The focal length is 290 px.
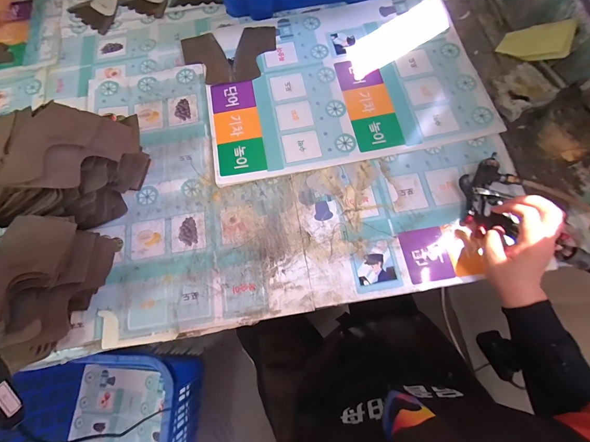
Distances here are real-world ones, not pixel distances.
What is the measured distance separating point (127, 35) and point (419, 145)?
2.217ft

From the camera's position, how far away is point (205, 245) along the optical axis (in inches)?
19.43

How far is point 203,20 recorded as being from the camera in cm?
66.1

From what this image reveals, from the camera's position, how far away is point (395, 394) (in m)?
0.364

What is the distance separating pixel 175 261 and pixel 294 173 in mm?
252

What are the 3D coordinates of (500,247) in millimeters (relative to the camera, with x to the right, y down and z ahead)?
(284, 37, 408)

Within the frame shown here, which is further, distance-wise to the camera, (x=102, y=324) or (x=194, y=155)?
(x=194, y=155)

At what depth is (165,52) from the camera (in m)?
0.636

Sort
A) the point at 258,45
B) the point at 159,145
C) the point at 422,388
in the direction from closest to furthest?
the point at 422,388
the point at 159,145
the point at 258,45

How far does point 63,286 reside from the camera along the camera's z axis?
391mm

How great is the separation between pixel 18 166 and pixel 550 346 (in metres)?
0.752

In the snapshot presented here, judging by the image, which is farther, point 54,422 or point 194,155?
point 54,422

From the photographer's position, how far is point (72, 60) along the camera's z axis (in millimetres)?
645

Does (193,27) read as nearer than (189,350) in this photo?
Yes

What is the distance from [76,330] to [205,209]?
0.272 m

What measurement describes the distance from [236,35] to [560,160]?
0.642m

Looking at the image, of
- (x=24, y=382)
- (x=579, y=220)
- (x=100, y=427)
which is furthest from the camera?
(x=100, y=427)

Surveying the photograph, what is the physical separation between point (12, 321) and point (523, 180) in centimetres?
73.5

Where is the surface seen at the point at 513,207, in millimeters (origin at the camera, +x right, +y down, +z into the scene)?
(297, -18, 400)

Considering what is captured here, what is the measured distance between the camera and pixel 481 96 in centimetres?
51.9

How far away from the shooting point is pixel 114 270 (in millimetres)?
481

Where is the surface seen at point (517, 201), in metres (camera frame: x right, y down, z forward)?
(0.306, -0.026, 0.406)

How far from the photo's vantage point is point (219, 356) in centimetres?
109.1
